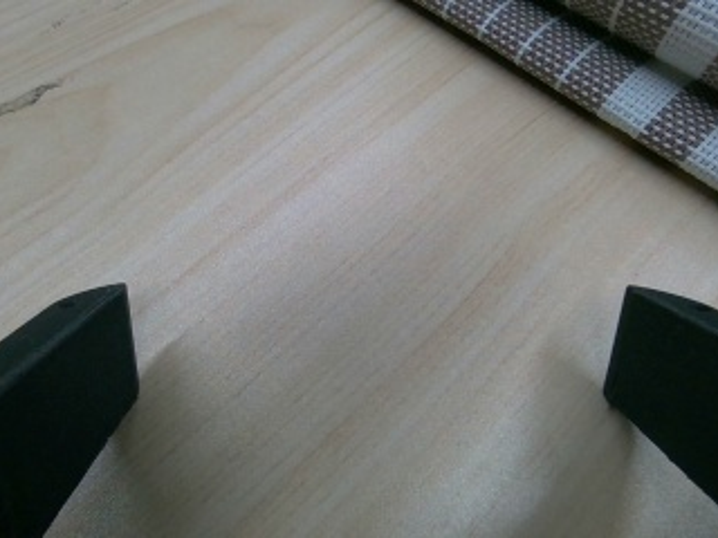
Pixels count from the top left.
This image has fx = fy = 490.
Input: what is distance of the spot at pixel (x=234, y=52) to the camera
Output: Around 14 centimetres.
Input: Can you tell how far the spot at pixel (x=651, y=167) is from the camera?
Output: Around 13 centimetres.
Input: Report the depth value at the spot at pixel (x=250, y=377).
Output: Around 10 centimetres.
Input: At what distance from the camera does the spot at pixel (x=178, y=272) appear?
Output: Around 11 centimetres.
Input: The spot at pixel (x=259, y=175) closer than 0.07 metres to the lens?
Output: No.
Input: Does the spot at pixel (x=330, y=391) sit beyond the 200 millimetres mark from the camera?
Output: No.
